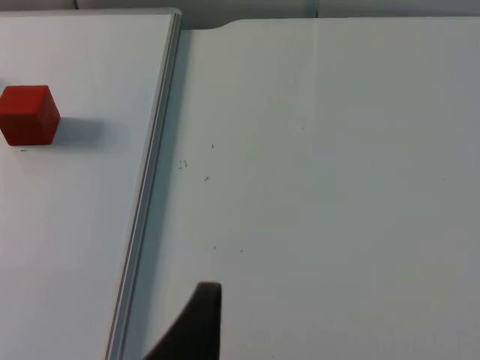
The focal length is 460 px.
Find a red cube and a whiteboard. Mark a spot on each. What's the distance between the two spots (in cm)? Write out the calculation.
Red cube: pixel (28, 112), depth ≈ 51.1 cm
Whiteboard: pixel (328, 208), depth ≈ 49.1 cm
Offset across the image ≈ 34.5 cm
Depth offset = 51.1 - 49.1 = 2.0 cm
Straight-line distance = √(offset across the image² + depth offset²) = √(34.5² + 2.0²) = 34.6 cm
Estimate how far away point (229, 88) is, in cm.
63.1
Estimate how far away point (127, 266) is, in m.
0.444
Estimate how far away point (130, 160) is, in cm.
53.5
